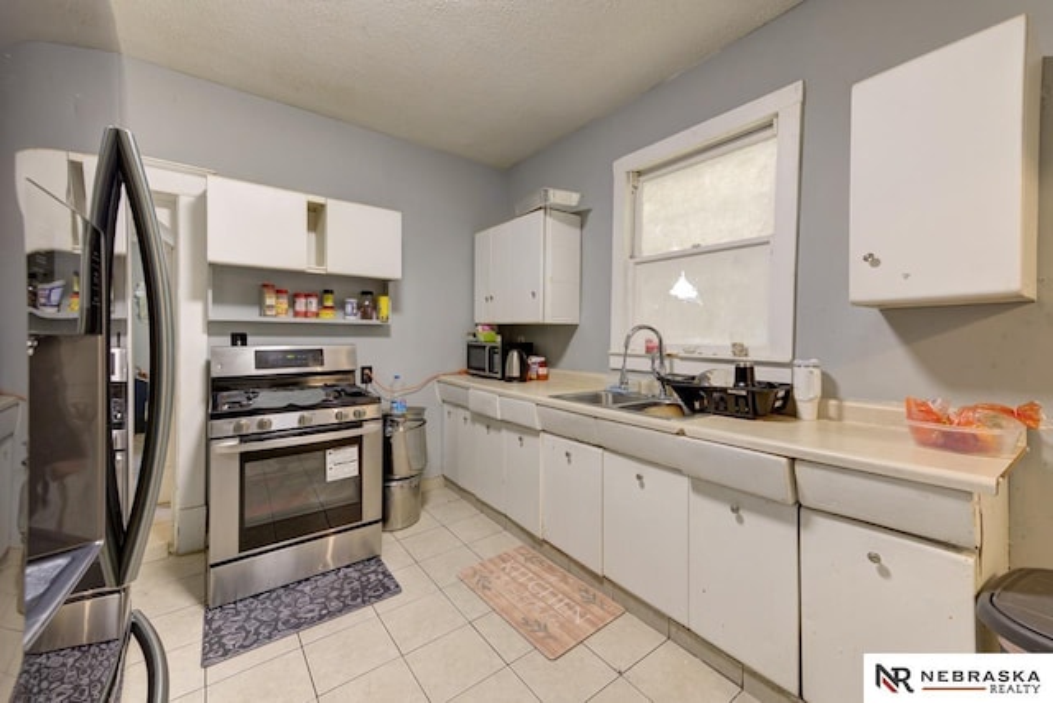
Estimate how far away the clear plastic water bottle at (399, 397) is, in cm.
302.7
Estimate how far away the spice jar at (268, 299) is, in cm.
244.1
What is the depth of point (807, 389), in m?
1.666
